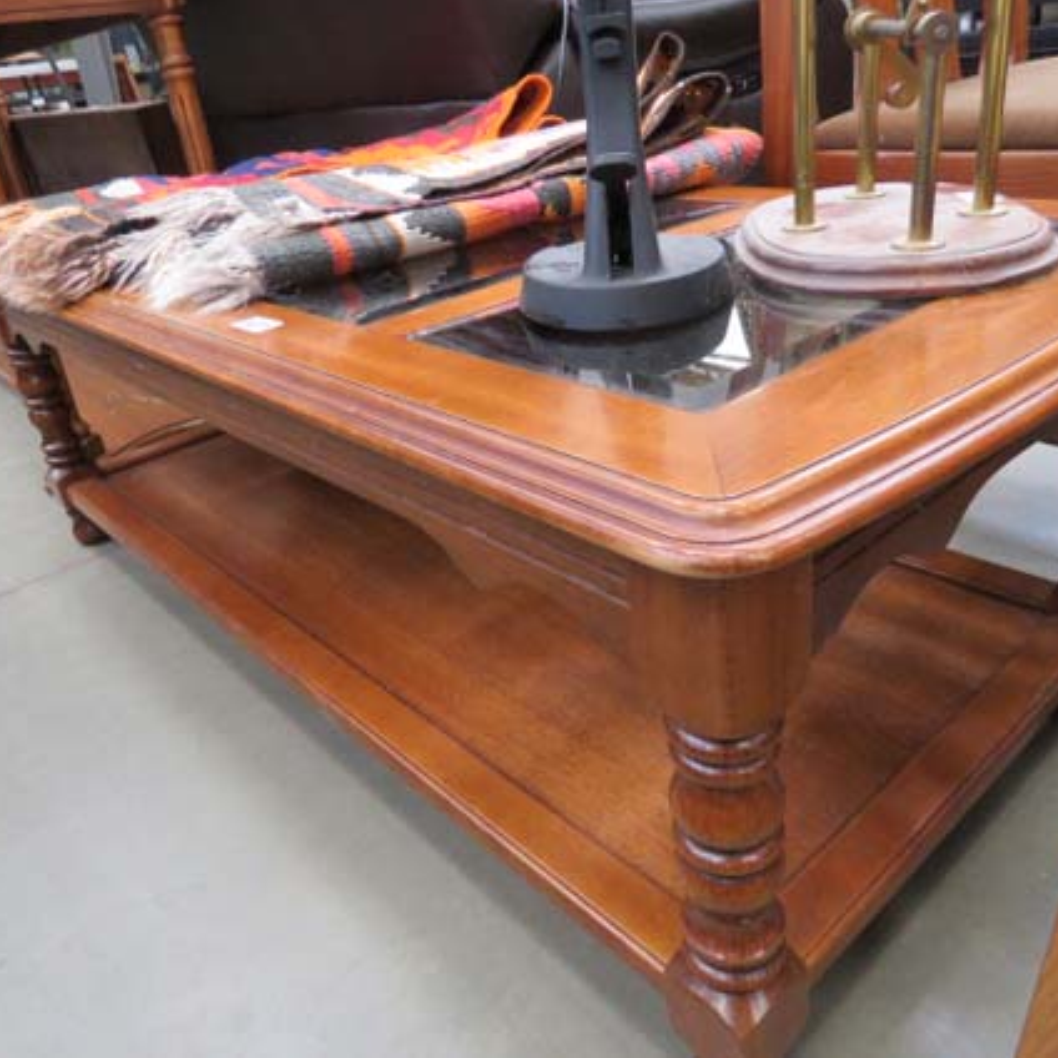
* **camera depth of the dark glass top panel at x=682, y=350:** 32.9 inches
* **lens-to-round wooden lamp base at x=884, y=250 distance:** 35.1 inches
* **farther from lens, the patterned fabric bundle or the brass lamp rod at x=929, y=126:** The patterned fabric bundle
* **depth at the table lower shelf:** 43.9 inches
